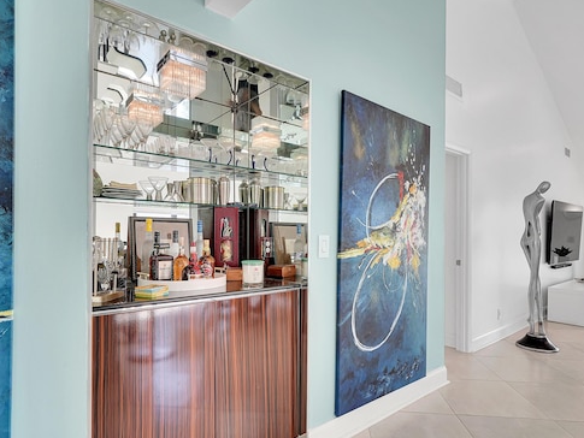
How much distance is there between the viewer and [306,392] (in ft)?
6.23

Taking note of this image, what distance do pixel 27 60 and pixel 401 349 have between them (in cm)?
260

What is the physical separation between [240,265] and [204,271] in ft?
1.22

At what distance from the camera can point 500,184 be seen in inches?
167

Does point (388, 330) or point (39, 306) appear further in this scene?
point (388, 330)

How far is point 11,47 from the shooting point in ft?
3.85

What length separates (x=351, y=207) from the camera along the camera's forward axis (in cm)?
209

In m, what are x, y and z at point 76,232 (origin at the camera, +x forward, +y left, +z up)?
(1.23, 0.78, -0.05)

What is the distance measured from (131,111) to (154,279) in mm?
780

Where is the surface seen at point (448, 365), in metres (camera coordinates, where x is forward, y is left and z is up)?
(3.30, -1.56, -1.47)

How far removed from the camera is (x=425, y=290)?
2.68m

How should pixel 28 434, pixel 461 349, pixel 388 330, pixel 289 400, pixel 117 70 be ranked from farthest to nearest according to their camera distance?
pixel 461 349
pixel 388 330
pixel 289 400
pixel 117 70
pixel 28 434

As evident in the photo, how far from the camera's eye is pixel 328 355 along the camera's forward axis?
78.8 inches

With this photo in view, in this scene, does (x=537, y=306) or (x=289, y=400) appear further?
(x=537, y=306)

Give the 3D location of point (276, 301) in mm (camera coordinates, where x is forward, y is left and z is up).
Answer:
(1819, 85, -452)

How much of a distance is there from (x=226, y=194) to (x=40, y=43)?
988 mm

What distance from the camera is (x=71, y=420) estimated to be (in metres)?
1.19

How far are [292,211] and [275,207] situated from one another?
4.4 inches

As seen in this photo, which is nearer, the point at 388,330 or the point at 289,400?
the point at 289,400

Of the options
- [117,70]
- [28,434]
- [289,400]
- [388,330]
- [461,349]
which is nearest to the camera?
[28,434]

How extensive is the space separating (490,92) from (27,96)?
4477 millimetres

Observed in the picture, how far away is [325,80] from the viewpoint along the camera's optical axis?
2.04 metres

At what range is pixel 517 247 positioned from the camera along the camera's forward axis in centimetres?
455
